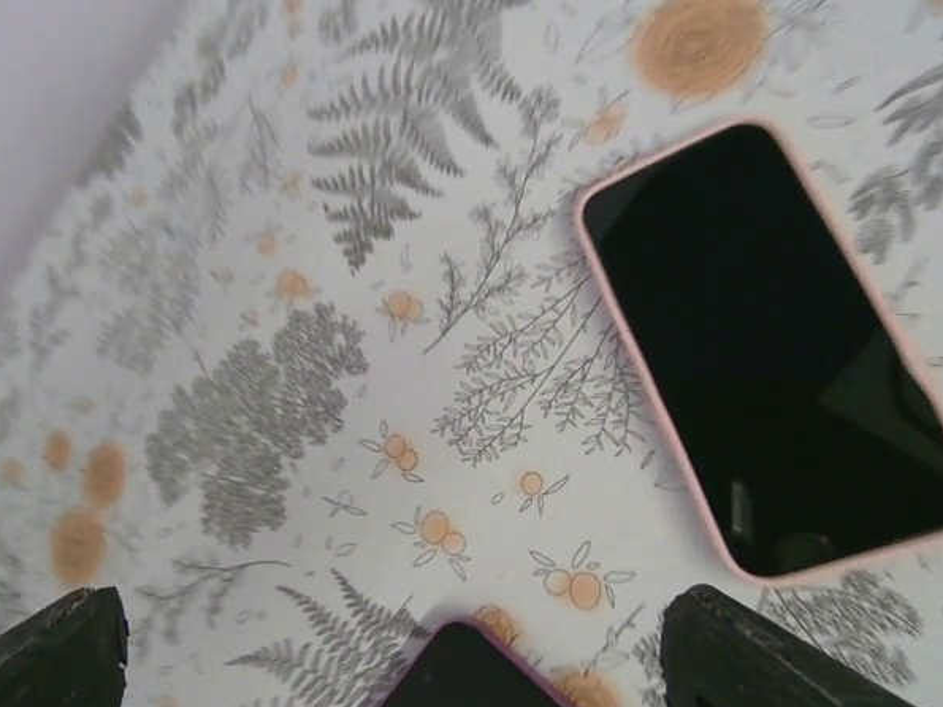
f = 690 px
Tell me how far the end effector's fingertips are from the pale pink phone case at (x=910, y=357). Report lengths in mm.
210mm

